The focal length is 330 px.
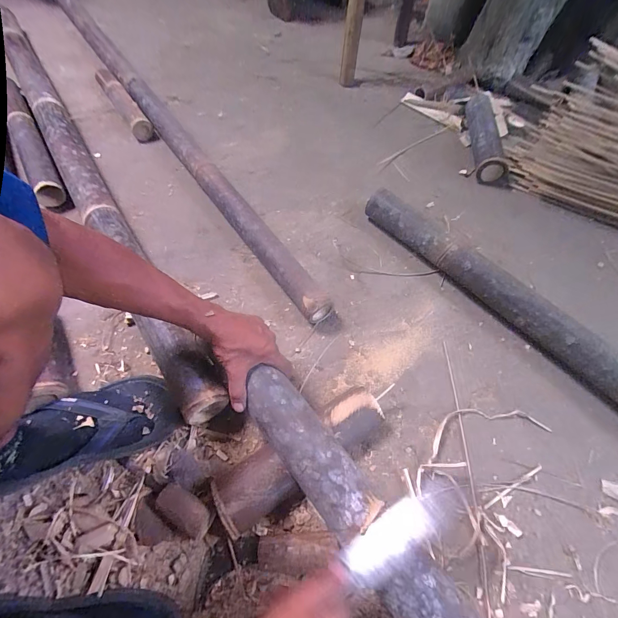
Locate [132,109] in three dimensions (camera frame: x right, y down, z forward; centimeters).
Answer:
(-51.6, -58.4, 95.6)

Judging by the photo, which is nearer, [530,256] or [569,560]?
[569,560]

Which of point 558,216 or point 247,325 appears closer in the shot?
point 247,325

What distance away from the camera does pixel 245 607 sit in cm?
42.8

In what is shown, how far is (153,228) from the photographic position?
30.61 inches

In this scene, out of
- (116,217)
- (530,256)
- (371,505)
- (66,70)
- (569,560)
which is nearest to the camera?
(371,505)

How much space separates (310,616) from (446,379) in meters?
0.427

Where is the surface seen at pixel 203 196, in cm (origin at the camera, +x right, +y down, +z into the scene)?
(-27.1, -28.7, 83.7)

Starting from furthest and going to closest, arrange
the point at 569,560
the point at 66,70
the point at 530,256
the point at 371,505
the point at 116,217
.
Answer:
the point at 66,70 → the point at 530,256 → the point at 116,217 → the point at 569,560 → the point at 371,505

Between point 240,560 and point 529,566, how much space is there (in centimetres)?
41.9

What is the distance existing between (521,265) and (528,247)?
0.058 m

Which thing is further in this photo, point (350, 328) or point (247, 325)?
point (350, 328)

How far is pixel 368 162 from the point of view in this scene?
1.012 metres

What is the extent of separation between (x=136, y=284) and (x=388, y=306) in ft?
1.586

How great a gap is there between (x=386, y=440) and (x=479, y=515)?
169mm

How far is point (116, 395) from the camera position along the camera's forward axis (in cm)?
53.4

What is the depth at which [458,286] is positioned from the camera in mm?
727

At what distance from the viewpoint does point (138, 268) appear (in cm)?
42.4

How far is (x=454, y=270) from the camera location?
0.718 m

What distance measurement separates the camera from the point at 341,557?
38.5 centimetres

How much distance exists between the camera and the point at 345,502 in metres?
0.408

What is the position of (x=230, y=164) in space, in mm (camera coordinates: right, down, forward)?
(-216, -398, 900)

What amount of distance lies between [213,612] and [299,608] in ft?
0.539
